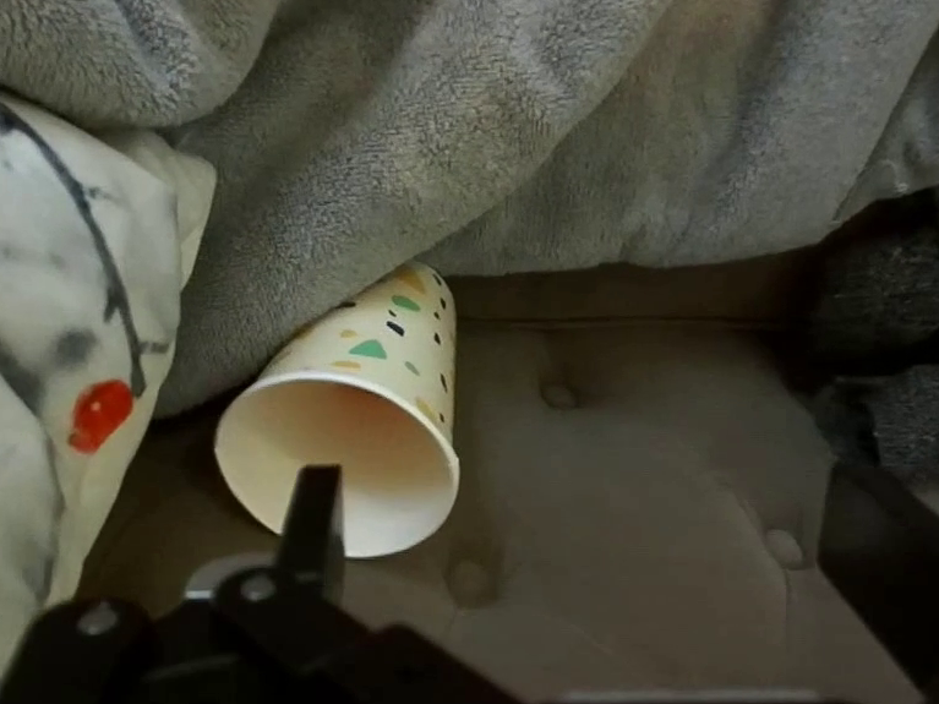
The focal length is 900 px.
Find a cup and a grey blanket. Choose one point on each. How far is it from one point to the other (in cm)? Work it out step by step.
Cup: at (345, 405), depth ≈ 34.8 cm
Grey blanket: at (497, 105), depth ≈ 30.7 cm
Offset in the image plane ≈ 11.7 cm
Depth offset = 34.8 - 30.7 = 4.1 cm
Straight-line distance = √(offset in the image plane² + depth offset²) = √(11.7² + 4.1²) = 12.4 cm
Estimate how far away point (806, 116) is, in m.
0.36
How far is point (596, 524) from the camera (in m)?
0.39
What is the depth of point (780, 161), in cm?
36.9
